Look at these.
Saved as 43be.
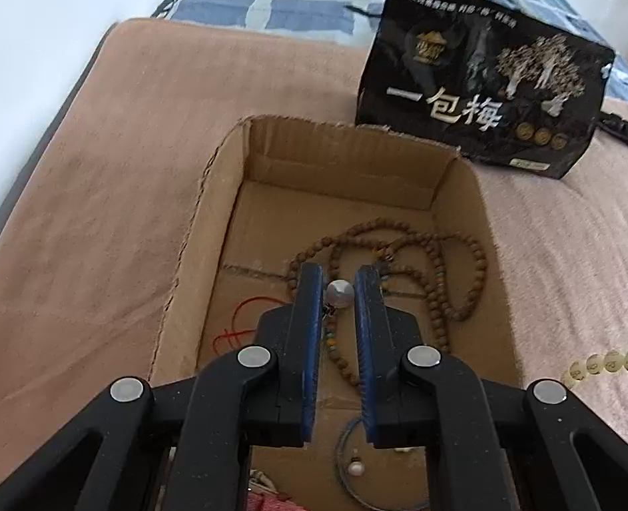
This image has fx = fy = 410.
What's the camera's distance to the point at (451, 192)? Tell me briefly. 28.9 centimeters or so.
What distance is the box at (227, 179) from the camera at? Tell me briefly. Maybe 26.8 centimeters.
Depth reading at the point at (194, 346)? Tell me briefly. The point at (194, 346) sits about 22.5 centimeters away.
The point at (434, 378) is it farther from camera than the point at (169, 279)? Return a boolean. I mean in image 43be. False
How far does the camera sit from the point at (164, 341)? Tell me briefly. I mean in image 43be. It's 17.8 centimeters away.
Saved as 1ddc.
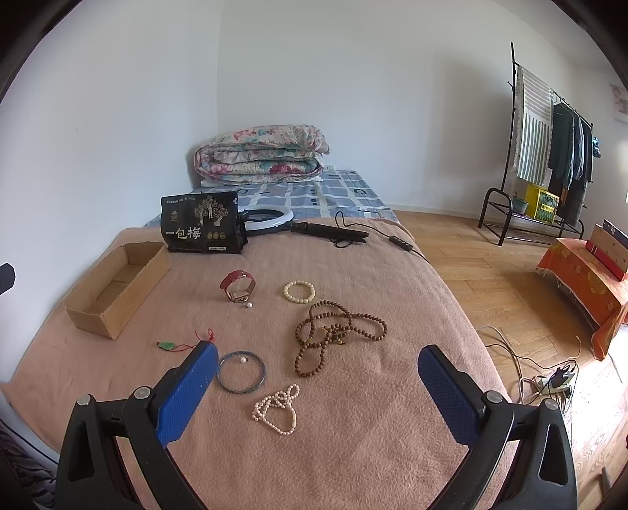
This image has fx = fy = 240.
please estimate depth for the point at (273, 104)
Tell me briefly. I'd say 138.4 centimeters.
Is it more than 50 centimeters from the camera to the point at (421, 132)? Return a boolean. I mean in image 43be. False
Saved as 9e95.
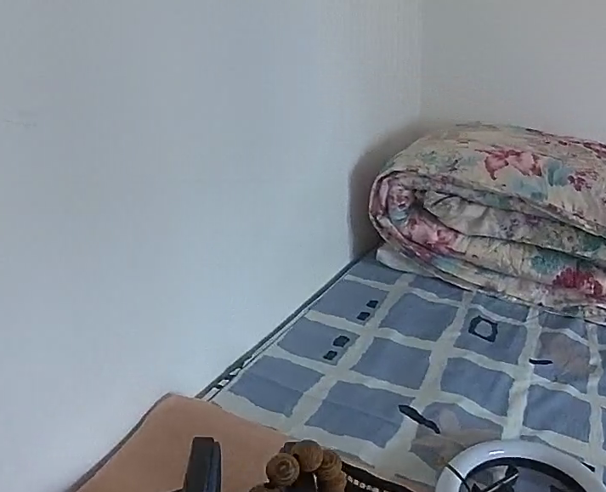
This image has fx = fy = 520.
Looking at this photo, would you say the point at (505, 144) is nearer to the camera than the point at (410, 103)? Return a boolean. True
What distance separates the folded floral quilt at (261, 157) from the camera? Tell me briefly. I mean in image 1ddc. That's 117.5 centimeters.
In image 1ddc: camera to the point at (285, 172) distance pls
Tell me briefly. About 122.6 centimeters.
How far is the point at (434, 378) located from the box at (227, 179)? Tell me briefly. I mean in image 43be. Around 22.0 centimeters.
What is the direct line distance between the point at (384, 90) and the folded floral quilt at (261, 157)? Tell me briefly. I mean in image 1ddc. Looks like 106.6 centimeters.
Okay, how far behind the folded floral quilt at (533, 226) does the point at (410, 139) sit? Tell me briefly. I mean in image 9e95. 46.0 centimeters.
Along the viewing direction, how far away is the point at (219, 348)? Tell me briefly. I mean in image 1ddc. It's 33.1 centimeters away.
